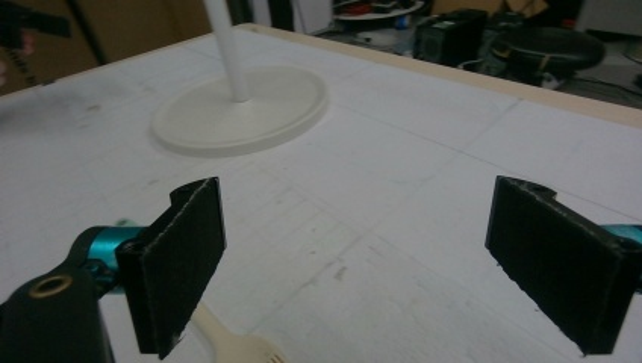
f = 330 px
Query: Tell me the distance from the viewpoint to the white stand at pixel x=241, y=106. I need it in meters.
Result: ~0.382 m
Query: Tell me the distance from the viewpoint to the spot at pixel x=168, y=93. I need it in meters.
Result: ~0.466 m
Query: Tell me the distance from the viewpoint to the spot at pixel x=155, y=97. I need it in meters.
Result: ~0.458 m
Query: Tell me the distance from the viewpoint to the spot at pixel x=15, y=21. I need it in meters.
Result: ~0.391 m
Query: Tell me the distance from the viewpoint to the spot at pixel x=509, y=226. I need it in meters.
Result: ~0.087 m
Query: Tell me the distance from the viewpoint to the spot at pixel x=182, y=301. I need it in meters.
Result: ~0.075 m
